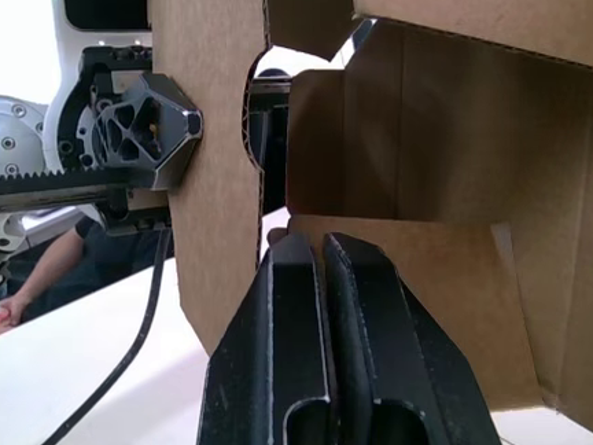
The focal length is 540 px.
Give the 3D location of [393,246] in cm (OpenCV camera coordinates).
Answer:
(2.1, 0.5, 11.7)

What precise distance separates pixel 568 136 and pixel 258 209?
0.196ft

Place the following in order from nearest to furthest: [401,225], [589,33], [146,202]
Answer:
[589,33]
[401,225]
[146,202]

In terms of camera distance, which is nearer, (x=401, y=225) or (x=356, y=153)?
(x=401, y=225)

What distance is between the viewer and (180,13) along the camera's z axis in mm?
119

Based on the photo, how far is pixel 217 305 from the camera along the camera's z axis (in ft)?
0.39

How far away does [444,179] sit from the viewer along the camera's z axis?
14.0 cm

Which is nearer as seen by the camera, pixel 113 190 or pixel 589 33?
pixel 589 33

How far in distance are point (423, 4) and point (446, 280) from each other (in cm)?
6.0

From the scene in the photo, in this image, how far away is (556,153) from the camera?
105mm

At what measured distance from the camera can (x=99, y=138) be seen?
0.15m

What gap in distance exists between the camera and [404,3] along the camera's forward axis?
76mm

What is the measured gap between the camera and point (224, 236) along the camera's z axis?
0.11 m

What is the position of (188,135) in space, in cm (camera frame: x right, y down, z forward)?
(-2.3, -1.9, 11.4)

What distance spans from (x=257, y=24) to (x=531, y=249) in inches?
2.83

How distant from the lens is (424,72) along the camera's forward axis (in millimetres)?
145

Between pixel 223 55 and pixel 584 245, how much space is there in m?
0.07

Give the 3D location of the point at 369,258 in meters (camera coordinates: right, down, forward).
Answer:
(0.011, 0.005, 0.081)

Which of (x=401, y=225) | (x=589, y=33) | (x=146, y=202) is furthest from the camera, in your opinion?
(x=146, y=202)

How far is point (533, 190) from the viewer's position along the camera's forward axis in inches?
4.38

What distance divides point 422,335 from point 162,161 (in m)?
0.08

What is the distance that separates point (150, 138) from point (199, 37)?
0.03 metres

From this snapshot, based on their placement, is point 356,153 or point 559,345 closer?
point 559,345
